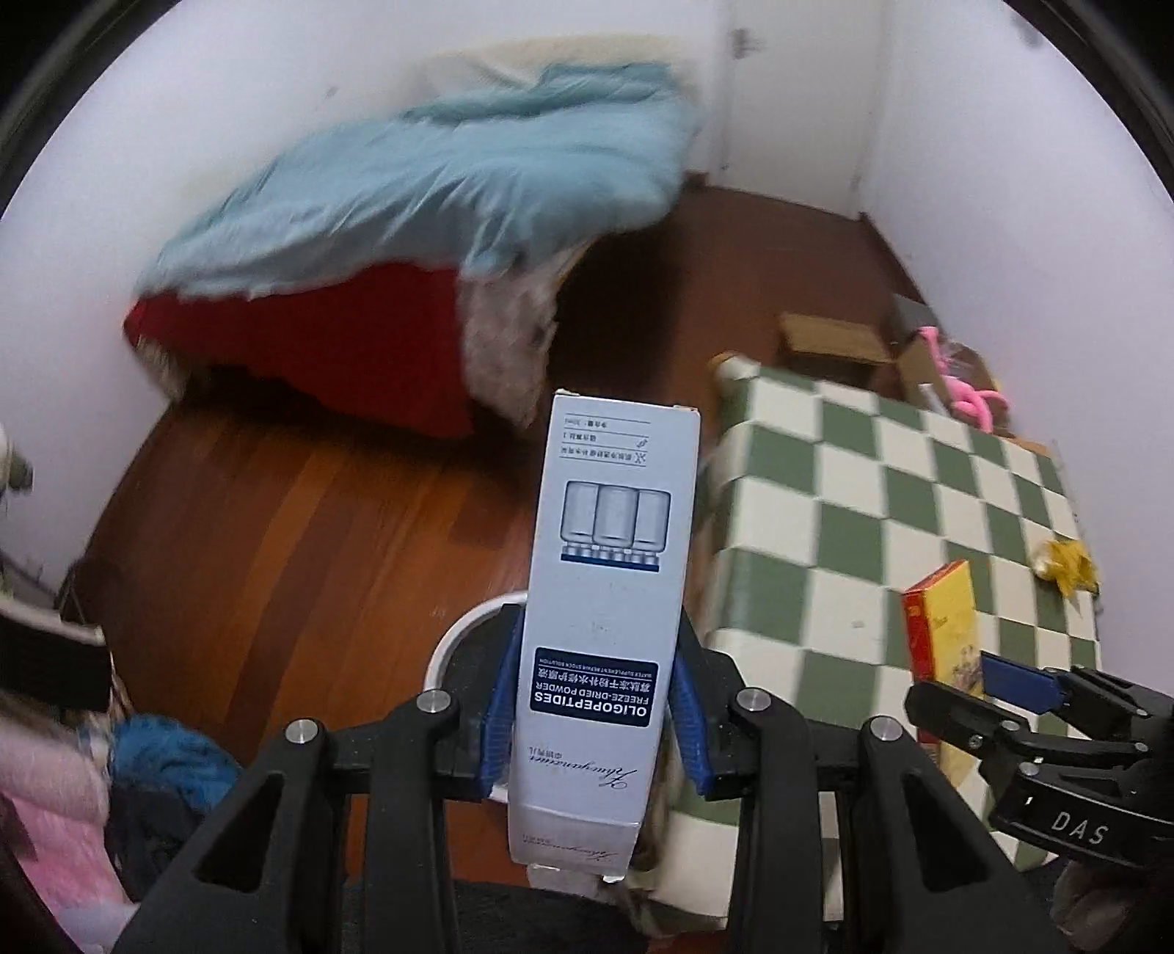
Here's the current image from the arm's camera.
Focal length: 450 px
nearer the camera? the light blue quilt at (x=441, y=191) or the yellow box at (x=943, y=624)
yellow box

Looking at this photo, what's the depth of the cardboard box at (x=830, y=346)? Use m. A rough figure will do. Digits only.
0.89

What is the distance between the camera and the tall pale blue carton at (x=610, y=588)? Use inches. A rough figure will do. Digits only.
4

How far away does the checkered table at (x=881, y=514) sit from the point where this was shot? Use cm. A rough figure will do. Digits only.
39

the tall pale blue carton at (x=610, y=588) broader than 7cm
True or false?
False

